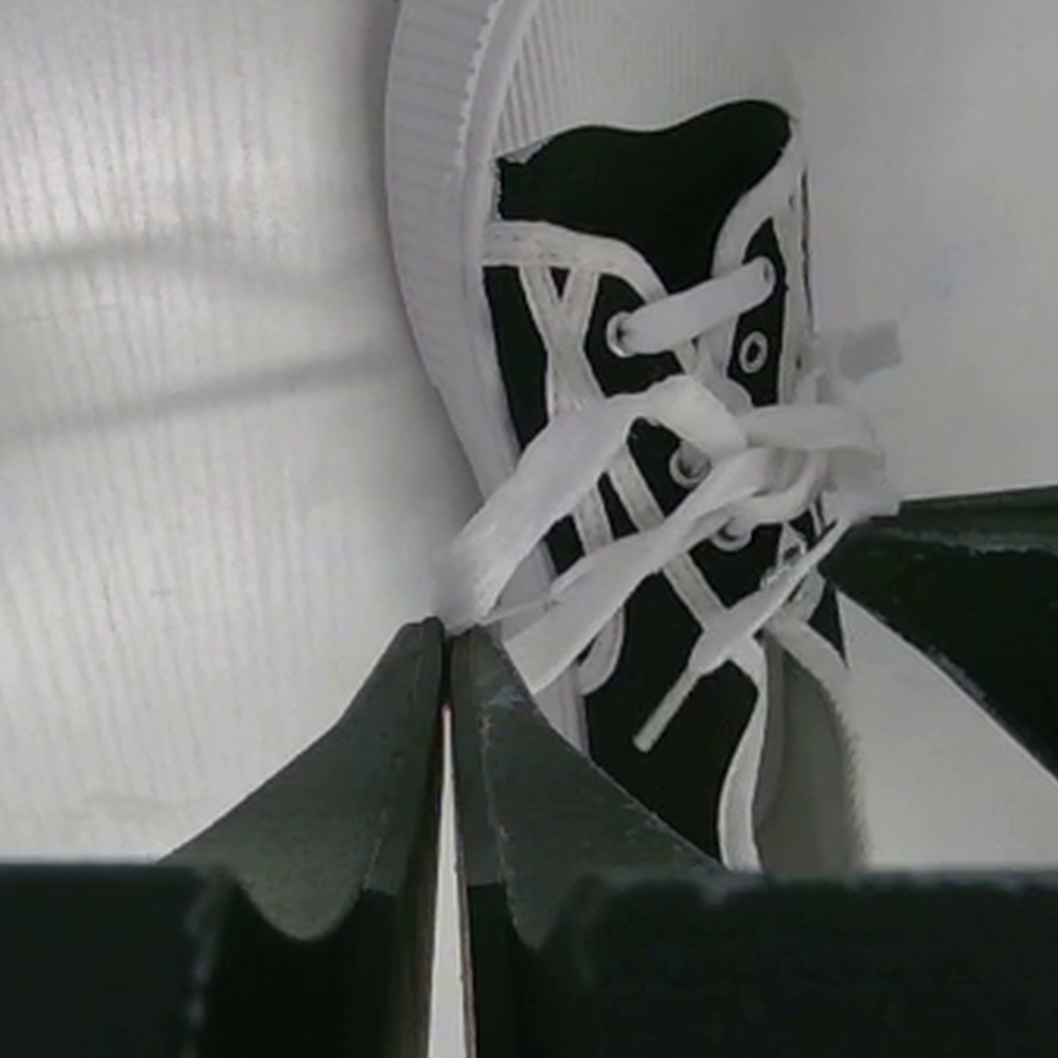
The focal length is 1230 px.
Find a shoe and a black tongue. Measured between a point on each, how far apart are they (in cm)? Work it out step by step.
Shoe: at (593, 107), depth ≈ 23.4 cm
Black tongue: at (655, 192), depth ≈ 24.7 cm
Difference across the image ≈ 1.9 cm
Depth difference = 24.7 - 23.4 = 1.3 cm
Total distance = sqrt(difference across the image^2 + depth difference^2) = sqrt(1.9^2 + 1.3^2) = 2.3 cm
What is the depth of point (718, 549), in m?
0.246
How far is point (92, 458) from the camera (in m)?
0.243
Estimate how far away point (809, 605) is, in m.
0.268
